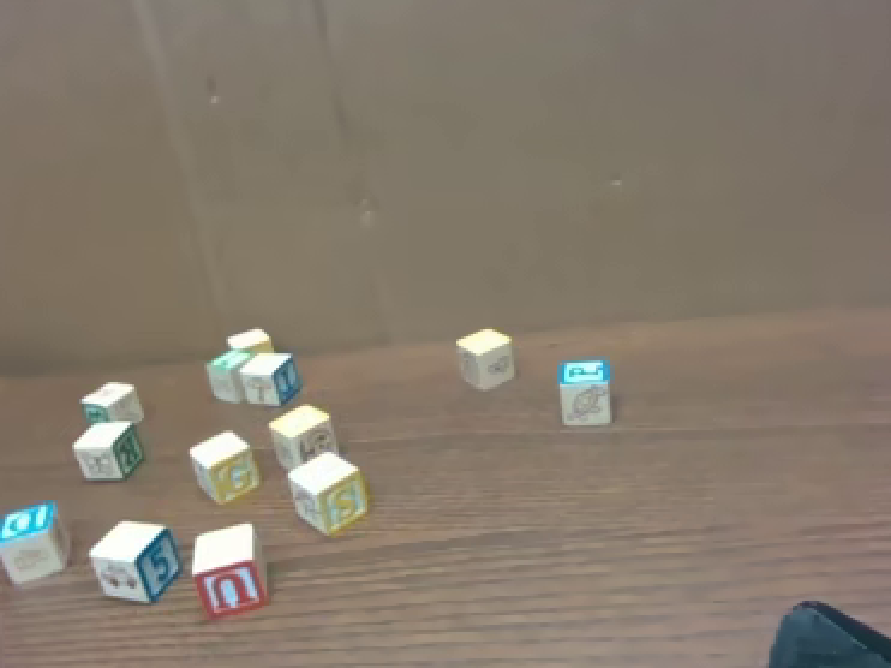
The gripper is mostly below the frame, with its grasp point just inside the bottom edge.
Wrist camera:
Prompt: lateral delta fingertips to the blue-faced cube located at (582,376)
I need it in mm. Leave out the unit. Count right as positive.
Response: 109

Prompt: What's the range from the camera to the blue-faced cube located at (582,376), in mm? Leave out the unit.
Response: 480

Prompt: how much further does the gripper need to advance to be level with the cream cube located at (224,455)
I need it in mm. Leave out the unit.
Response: 335

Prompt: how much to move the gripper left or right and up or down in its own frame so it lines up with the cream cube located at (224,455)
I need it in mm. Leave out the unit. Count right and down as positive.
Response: -110, 184

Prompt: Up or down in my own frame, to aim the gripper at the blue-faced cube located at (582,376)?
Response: down

